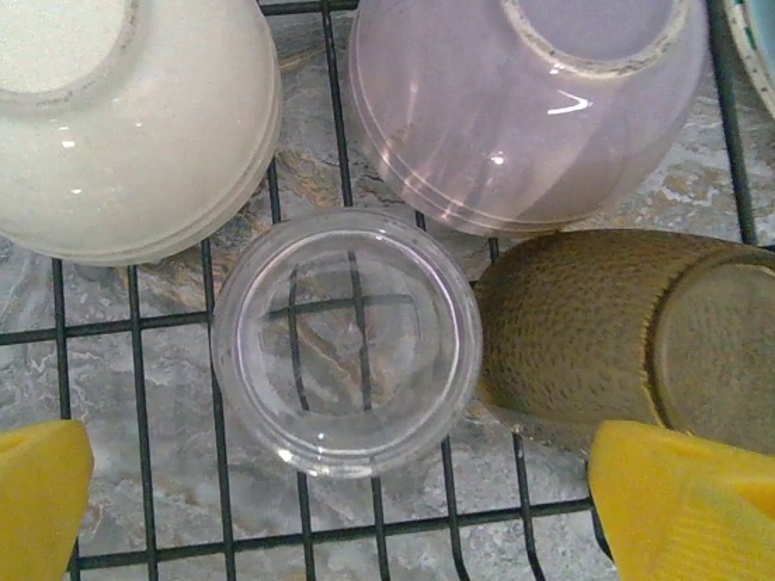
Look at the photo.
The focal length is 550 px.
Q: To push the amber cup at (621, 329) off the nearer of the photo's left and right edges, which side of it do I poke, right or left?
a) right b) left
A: b) left
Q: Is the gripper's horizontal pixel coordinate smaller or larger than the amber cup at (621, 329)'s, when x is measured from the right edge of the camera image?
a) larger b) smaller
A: a) larger
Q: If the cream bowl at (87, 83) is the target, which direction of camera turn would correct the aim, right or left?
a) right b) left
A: b) left
